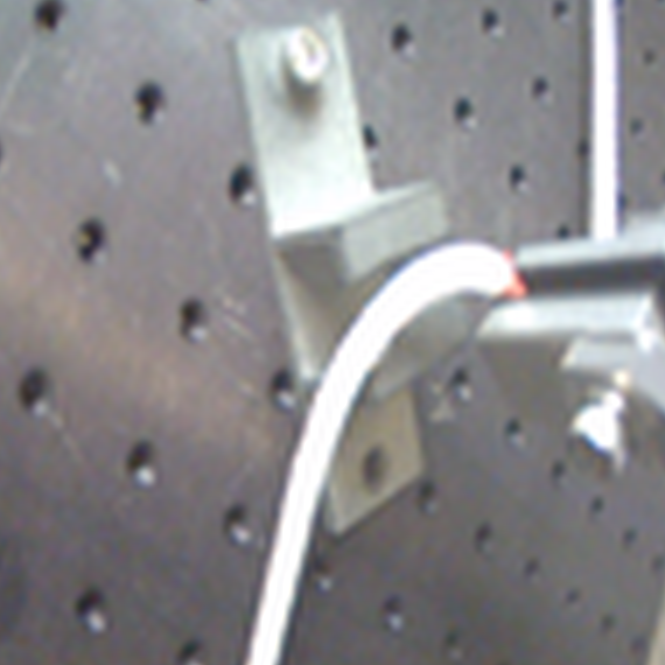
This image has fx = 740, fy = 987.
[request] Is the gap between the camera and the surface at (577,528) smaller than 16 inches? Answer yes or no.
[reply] Yes
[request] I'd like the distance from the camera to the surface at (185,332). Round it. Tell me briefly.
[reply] Approximately 6 inches.
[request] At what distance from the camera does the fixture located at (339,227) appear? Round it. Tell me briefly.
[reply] About 5 inches from the camera.
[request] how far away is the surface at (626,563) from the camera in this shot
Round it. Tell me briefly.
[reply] 10 inches, roughly.
